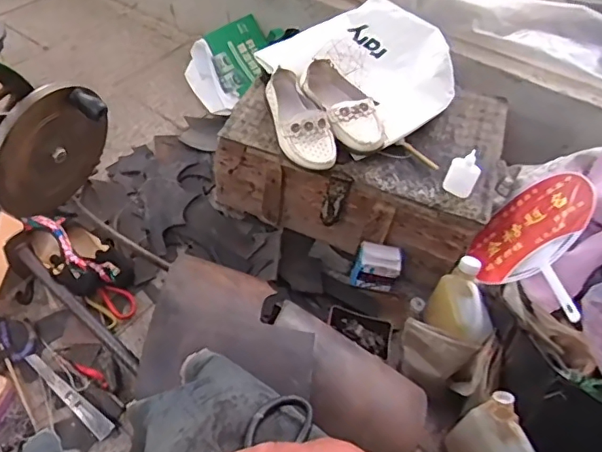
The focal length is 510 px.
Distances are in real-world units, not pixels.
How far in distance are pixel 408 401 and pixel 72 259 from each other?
24.00 inches

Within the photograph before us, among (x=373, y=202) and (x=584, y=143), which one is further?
(x=584, y=143)

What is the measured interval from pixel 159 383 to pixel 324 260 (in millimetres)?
442

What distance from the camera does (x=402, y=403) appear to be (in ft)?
2.428

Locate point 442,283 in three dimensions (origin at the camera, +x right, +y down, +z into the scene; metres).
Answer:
(0.220, 0.091, 0.898)

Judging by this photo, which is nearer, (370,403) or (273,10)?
(370,403)

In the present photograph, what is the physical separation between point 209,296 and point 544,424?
1.551 ft

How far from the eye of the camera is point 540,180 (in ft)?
2.828

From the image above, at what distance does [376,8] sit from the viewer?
0.994 metres

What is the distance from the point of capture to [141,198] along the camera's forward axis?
1.055m

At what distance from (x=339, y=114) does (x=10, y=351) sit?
69.7cm

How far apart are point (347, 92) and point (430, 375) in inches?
19.60

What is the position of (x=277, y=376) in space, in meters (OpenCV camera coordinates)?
(-0.037, 0.192, 0.685)

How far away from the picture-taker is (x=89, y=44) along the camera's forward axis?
56.33 inches

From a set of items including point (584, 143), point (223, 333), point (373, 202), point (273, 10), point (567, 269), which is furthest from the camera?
point (273, 10)

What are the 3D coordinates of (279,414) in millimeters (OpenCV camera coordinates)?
(-24, 168, 479)

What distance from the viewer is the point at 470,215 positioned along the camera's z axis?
0.863 metres

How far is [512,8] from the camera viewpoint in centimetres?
101.2

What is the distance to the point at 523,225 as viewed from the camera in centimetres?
84.8

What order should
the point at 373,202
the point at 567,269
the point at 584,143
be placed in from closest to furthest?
the point at 567,269
the point at 373,202
the point at 584,143

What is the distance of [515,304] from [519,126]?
432 mm

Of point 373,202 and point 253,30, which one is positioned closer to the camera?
point 373,202

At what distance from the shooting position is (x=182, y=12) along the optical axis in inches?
57.34
